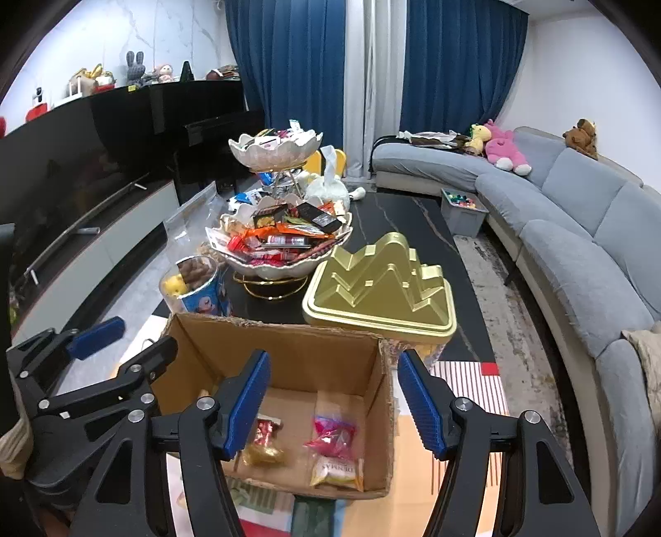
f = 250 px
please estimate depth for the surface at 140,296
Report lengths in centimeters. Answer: approx. 105.9 cm
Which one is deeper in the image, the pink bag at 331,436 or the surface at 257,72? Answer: the surface at 257,72
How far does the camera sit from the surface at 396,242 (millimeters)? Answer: approx. 287 mm
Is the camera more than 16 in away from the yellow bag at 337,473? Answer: no
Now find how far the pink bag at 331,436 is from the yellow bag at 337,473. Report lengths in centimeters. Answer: approx. 4.6 cm
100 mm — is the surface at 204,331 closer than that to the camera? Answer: no
